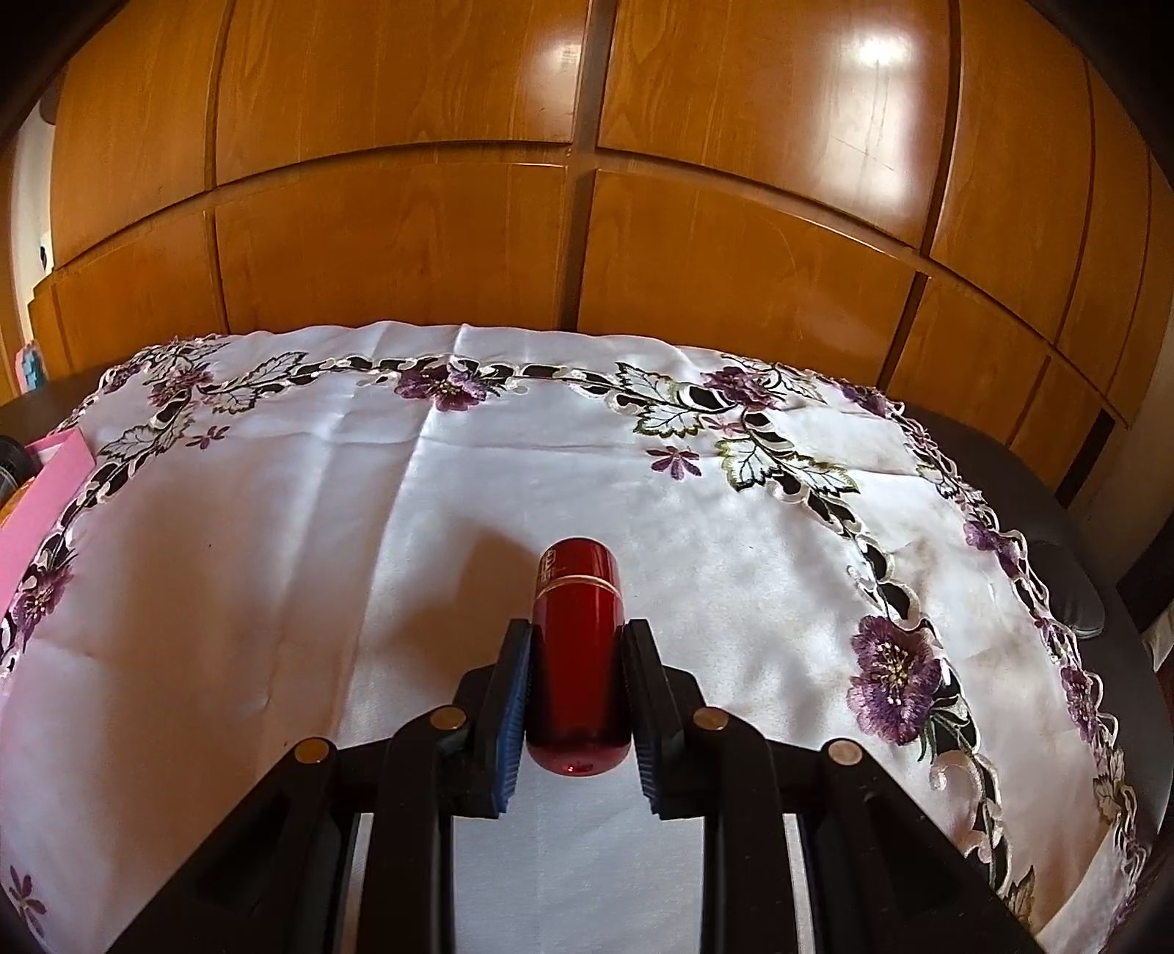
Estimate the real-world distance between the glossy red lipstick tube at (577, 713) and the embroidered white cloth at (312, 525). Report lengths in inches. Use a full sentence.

In the real scene, the glossy red lipstick tube at (577, 713) and the embroidered white cloth at (312, 525) are separated by 5.3 in, point to point.

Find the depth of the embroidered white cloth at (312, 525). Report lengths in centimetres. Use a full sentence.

The embroidered white cloth at (312, 525) lies at roughly 16.2 cm from the camera.

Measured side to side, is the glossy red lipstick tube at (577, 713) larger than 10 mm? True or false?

True.

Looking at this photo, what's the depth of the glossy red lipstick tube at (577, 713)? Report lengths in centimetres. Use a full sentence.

Looking through the camera, the glossy red lipstick tube at (577, 713) is about 9.3 cm away.

